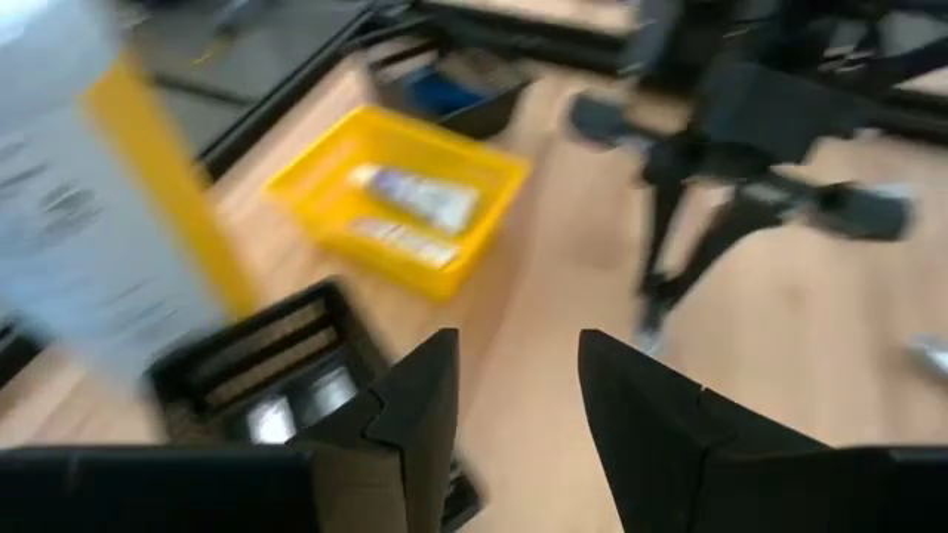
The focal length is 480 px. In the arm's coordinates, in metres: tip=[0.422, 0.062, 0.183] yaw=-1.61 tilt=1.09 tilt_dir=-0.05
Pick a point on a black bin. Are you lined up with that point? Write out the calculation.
Black bin: pixel (283, 387)
Going straight down, the gripper lands: below the image
Gap right in the image ≈ -0.125 m
Gap up in the image ≈ 0.084 m
Image right, in the arm's axes = (cos(yaw), sin(yaw)) = (cos(-1.61), sin(-1.61)) = (-0.039, -0.999)
Image up, in the arm's axes = (-sin(yaw), cos(yaw)) = (0.999, -0.039)
Move = gap right * image right + gap up * image up = -0.125 * (-0.039, -0.999) + 0.084 * (0.999, -0.039) = (0.089, 0.122) m
Target = tip + move = (0.422, 0.062) + (0.089, 0.122) = (0.511, 0.184) m
Distance to move = sqrt(0.089^2 + 0.122^2) = 0.151 m
Lined up (within 0.02 m)? 0.151 >= 0.02, so no
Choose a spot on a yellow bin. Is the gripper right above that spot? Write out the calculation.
Yellow bin: pixel (408, 194)
Going straight down, the gripper lands: below the image
Gap right in the image ≈ -0.062 m
Gap up in the image ≈ 0.235 m
Image right, in the arm's axes = (cos(yaw), sin(yaw)) = (cos(-1.61), sin(-1.61)) = (-0.039, -0.999)
Image up, in the arm's axes = (-sin(yaw), cos(yaw)) = (0.999, -0.039)
Move = gap right * image right + gap up * image up = -0.062 * (-0.039, -0.999) + 0.235 * (0.999, -0.039) = (0.237, 0.053) m
Target = tip + move = (0.422, 0.062) + (0.237, 0.053) = (0.659, 0.115) m
Distance to move = sqrt(0.237^2 + 0.053^2) = 0.243 m
Lined up (within 0.02 m)? 0.243 >= 0.02, so no
